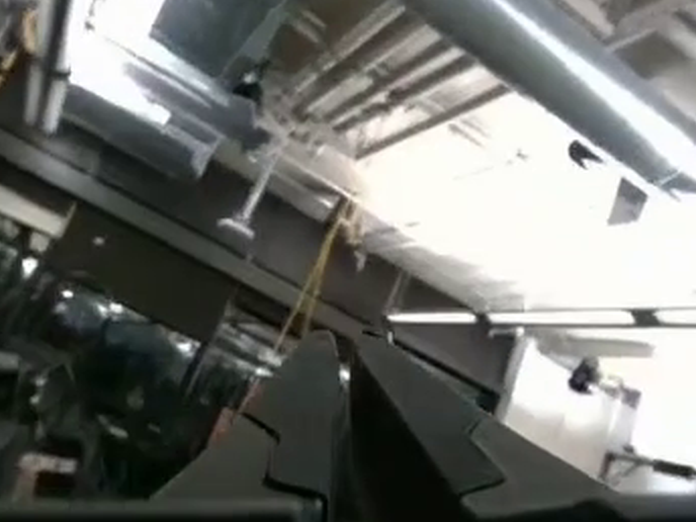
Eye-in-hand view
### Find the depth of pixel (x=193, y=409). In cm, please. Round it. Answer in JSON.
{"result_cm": 429}

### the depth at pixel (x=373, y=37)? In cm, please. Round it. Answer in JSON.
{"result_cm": 319}

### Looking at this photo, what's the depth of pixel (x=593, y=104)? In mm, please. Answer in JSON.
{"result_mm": 2365}

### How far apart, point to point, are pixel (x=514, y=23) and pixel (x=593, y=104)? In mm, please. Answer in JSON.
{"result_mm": 425}

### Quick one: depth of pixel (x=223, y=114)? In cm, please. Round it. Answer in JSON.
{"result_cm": 402}

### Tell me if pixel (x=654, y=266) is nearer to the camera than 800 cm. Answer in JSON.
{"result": true}

